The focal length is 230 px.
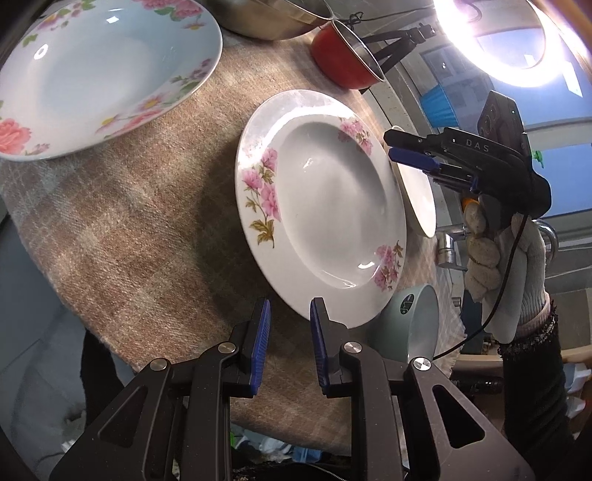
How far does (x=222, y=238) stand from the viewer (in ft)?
0.45

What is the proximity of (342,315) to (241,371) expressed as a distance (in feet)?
0.35

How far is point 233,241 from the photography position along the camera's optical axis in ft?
0.46

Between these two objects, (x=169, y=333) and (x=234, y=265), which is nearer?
(x=169, y=333)

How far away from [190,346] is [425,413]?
4.77 inches

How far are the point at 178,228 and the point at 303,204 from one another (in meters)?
0.09

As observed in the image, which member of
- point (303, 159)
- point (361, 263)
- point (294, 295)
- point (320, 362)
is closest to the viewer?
point (320, 362)

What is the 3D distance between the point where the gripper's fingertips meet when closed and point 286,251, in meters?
0.03

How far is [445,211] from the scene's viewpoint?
1.662ft

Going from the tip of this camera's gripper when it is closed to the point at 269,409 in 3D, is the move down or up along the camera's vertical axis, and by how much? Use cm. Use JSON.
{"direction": "down", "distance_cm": 8.9}

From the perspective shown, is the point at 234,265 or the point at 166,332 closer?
the point at 166,332

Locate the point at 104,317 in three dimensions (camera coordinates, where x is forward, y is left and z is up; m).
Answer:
(0.086, 0.099, -0.038)

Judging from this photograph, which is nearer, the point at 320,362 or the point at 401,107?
the point at 320,362

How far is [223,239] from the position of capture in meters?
0.14

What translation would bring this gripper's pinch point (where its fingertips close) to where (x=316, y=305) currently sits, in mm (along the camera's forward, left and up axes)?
(-21, -13, 6)

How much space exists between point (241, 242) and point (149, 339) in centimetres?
8.3

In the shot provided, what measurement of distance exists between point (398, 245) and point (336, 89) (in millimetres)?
210

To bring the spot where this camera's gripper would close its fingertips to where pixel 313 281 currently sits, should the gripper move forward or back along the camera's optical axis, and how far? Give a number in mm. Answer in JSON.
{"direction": "forward", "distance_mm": 24}

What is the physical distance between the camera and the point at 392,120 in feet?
1.39

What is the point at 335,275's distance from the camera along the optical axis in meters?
0.18

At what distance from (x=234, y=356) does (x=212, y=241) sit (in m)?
0.08

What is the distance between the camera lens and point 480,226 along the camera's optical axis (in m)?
0.16

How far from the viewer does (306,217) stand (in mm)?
174

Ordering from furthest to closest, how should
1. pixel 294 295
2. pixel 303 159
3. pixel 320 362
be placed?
1. pixel 303 159
2. pixel 294 295
3. pixel 320 362

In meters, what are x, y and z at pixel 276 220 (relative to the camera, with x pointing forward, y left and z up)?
(0.136, 0.009, 0.016)

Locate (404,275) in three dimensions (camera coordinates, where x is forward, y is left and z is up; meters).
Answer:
(0.289, -0.157, -0.041)

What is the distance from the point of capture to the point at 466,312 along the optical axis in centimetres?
56.1
